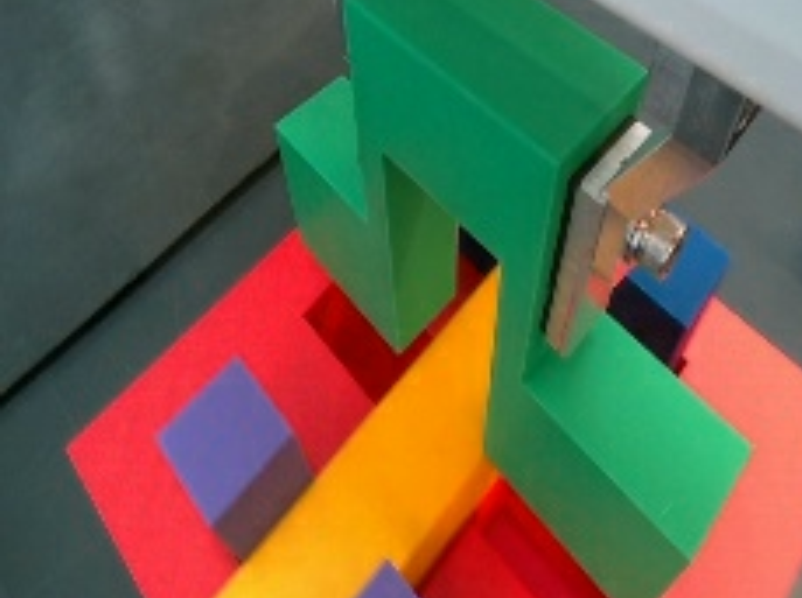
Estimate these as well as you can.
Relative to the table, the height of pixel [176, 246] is 0.0 cm.
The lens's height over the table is 25.4 cm.
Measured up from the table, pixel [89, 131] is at 5.3 cm.
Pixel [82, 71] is 6.9 cm above the table.
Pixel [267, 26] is 4.6 cm above the table.
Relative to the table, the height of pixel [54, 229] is 3.5 cm.
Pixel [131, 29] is 7.1 cm above the table.
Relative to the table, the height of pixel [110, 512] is 5.4 cm.
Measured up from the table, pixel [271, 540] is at 8.1 cm.
